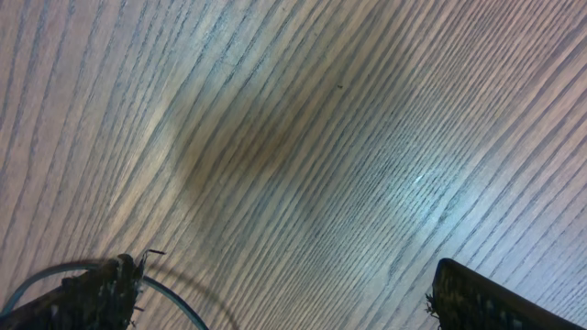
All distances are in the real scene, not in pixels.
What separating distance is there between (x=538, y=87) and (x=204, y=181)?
189 mm

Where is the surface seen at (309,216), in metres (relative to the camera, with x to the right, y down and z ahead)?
(0.011, 0.031, 0.175)

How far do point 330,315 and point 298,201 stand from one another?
0.085 meters

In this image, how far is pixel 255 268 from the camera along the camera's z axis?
18.4cm

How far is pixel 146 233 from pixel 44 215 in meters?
0.059

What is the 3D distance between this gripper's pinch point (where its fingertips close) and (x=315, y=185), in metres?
0.080

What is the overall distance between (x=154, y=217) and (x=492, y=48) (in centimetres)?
20.6

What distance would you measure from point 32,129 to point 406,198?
0.689ft

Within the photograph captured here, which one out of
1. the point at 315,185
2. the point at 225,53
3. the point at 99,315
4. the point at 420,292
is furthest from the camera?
the point at 420,292

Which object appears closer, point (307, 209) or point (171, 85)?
point (171, 85)

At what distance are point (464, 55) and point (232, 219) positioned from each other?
0.154 metres

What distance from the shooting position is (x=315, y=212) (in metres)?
0.174

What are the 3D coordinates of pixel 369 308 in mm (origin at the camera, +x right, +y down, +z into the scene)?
(52, 95, 195)

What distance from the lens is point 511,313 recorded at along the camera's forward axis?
6.2cm

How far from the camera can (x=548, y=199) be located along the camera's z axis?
177 millimetres

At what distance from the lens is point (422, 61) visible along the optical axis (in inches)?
6.02

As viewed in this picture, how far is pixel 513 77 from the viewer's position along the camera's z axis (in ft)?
0.513

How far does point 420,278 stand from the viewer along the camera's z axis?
0.623 ft

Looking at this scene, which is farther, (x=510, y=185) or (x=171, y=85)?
(x=510, y=185)

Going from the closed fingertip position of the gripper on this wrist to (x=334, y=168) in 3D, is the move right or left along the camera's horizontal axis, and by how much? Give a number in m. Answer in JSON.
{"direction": "right", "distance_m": 0.025}

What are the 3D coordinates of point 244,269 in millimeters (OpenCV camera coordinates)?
(-29, 66, 184)

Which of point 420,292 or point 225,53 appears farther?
point 420,292

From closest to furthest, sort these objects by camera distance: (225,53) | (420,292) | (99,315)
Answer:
1. (99,315)
2. (225,53)
3. (420,292)

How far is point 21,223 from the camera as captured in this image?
0.172 m

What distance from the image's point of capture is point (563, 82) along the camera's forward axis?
0.158m

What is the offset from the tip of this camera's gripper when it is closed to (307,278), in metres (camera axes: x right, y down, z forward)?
(0.011, 0.037, 0.092)

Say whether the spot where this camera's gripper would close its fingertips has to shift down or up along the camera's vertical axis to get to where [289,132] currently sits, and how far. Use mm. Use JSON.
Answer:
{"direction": "up", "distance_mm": 52}
